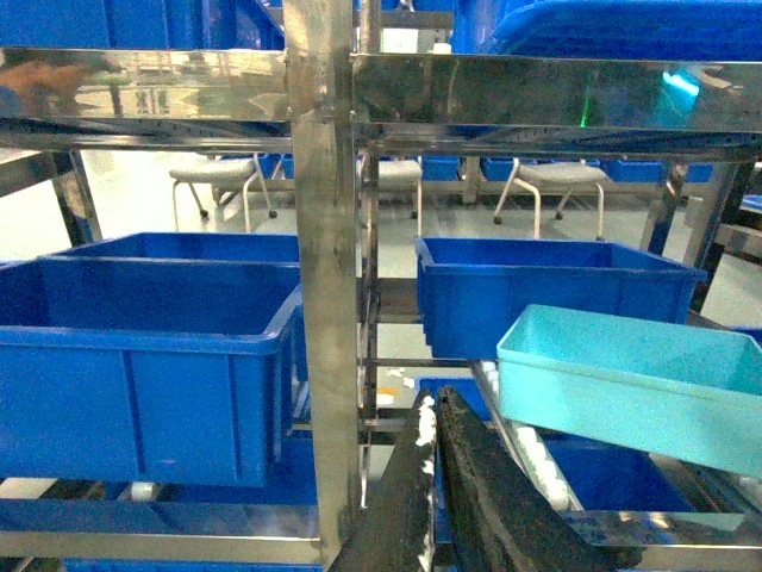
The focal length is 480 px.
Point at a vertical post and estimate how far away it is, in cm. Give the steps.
Location: (323, 299)
Edge pixels: (302, 284), (355, 283)
Size in the image = √((355 - 302)² + (284 - 283)²) = 53 px
Actual size ≈ 3.6 cm
Distance from the camera = focal length × actual size / size in the image = 480 × 3.6 / 53 = 32.6 cm
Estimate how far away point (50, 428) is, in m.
0.48
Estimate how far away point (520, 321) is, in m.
0.75
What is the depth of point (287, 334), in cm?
50.5
